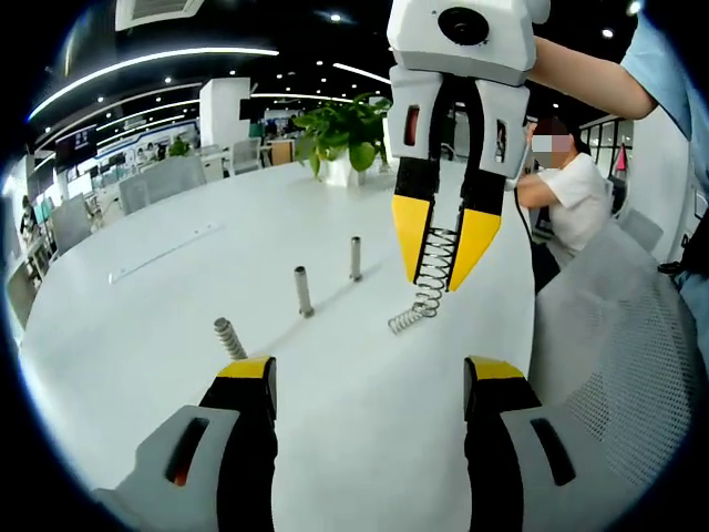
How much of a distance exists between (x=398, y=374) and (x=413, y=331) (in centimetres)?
5.4

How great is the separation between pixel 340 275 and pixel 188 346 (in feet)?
0.688

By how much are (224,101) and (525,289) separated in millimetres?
5642

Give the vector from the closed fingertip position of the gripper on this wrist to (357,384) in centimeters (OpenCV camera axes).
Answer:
(-0.9, 4.4, 5.9)

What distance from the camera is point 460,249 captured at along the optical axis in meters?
0.112

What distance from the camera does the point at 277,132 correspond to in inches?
195.64

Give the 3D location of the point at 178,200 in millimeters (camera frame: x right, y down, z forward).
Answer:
(-707, -228, 674)

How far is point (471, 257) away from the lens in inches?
4.36

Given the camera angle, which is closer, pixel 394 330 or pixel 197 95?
pixel 394 330

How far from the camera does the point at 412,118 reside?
11.3cm

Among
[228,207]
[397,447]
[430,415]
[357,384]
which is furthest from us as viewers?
[228,207]

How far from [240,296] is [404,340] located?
19.9cm

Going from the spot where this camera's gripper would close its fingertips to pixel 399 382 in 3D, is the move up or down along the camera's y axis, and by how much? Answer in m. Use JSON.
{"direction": "down", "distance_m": 0.045}

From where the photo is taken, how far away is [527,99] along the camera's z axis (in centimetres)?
8.3

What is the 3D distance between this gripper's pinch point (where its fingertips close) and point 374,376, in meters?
0.078

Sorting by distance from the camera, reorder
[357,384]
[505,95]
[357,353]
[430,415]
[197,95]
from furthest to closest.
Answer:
[197,95] → [357,353] → [357,384] → [430,415] → [505,95]

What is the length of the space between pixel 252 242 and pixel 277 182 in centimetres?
49.5

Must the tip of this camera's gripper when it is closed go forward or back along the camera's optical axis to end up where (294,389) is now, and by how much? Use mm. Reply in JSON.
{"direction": "forward", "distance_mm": 50}

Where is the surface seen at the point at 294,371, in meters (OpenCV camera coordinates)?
(-0.060, 0.097, 0.181)

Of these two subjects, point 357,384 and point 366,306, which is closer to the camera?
point 357,384

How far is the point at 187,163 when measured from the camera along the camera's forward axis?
0.798 m

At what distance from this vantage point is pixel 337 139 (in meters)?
0.577

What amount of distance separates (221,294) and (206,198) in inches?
22.77

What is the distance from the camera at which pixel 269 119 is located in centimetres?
485.5

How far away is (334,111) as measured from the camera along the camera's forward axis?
22.81 inches

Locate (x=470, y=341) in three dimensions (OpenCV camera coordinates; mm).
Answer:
(109, 84, 211)

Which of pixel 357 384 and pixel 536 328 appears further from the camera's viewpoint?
pixel 536 328
